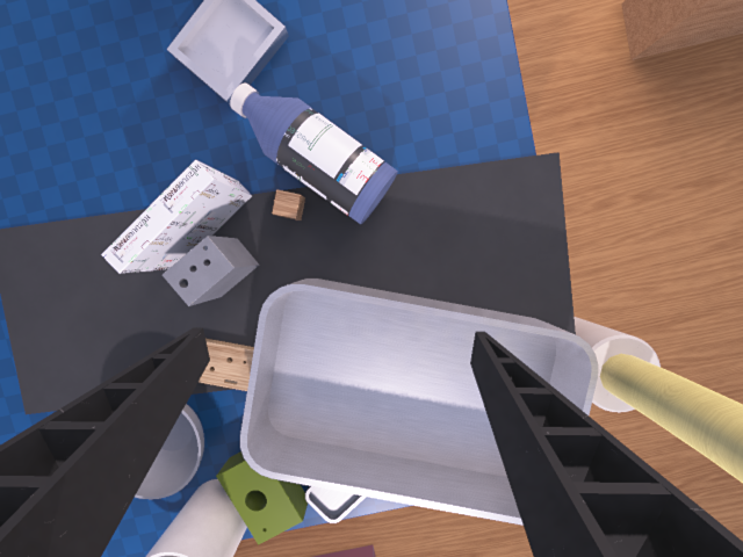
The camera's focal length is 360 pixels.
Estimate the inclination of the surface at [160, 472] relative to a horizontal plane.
53 deg.

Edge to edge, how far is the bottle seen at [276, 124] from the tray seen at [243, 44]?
2.0 centimetres.

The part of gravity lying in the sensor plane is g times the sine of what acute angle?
4 deg.

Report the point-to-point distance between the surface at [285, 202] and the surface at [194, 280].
12.2 centimetres.

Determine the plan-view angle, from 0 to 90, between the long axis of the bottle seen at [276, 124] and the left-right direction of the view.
36 deg.

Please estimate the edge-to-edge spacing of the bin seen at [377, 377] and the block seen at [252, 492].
0.8 centimetres.

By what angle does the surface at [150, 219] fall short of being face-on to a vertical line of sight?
0 deg.

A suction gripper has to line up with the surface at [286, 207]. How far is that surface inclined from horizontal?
0 deg.

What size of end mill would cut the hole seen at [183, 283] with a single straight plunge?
0.9 centimetres.

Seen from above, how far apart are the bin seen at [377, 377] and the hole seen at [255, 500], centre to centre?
21.9 centimetres.

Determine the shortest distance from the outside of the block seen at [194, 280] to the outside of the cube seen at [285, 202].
5.5 centimetres.

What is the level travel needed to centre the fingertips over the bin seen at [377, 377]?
13.1 centimetres.

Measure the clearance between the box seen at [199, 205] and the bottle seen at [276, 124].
4.5 centimetres.

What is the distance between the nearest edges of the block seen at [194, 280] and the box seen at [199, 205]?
1.9 centimetres.

